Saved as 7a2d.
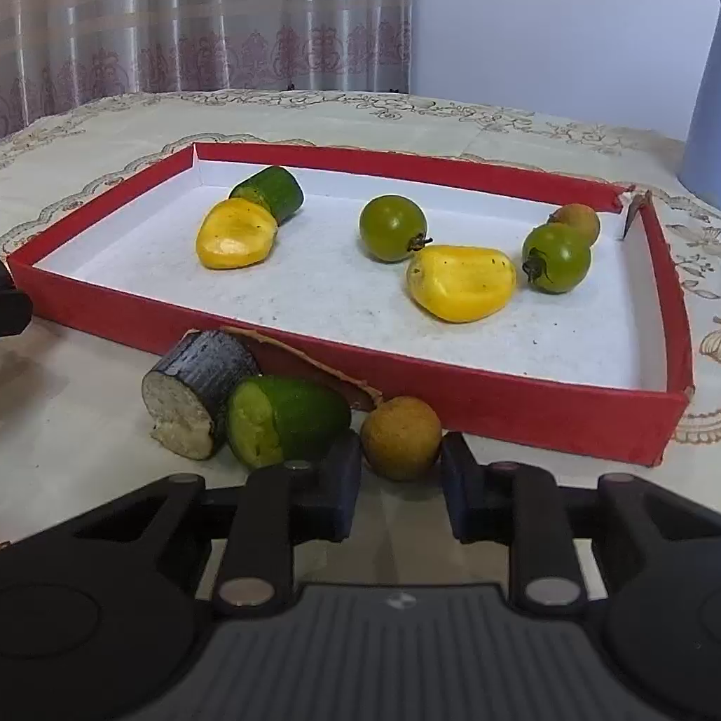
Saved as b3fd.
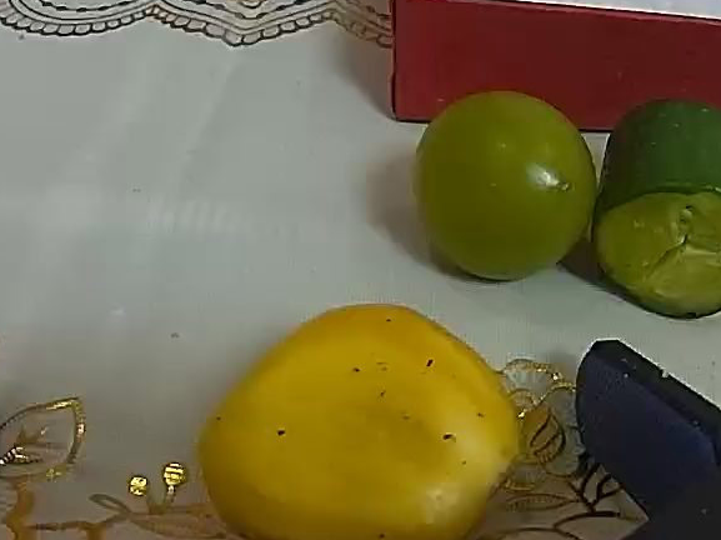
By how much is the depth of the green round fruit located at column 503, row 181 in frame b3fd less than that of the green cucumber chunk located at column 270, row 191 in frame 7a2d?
13.0cm
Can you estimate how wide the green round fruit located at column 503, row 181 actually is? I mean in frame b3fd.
approximately 3.4cm
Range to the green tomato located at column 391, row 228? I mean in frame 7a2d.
approximately 26.2cm
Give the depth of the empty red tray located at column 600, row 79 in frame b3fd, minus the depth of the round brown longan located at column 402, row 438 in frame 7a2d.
6.4cm
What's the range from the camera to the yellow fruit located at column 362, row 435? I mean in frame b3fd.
approximately 12.4cm
